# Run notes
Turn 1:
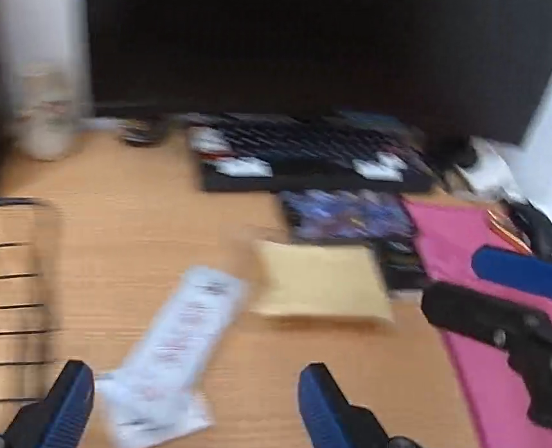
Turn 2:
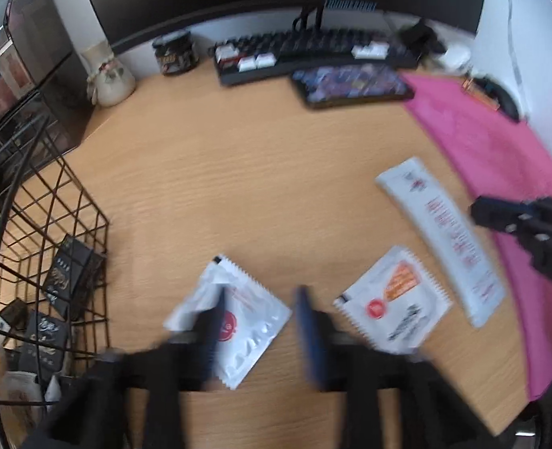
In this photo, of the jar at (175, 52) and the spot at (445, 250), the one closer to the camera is the spot at (445, 250).
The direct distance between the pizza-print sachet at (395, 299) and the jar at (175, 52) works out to 0.404 m.
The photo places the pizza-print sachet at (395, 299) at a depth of 0.145 m.
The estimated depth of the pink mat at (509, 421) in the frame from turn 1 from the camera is 0.279 m.
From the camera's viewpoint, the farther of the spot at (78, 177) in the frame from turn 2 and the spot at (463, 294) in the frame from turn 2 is the spot at (78, 177) in the frame from turn 2.
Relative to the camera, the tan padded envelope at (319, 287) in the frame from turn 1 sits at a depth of 0.323 m.
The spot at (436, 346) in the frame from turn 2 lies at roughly 0.127 m from the camera.
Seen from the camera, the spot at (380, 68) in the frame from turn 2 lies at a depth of 0.262 m.
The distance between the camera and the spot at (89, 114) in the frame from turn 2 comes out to 0.288 m.
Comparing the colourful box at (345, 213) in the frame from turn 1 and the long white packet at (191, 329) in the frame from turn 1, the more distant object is the colourful box.
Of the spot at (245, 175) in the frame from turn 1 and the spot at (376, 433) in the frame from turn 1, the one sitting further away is the spot at (245, 175) in the frame from turn 1.
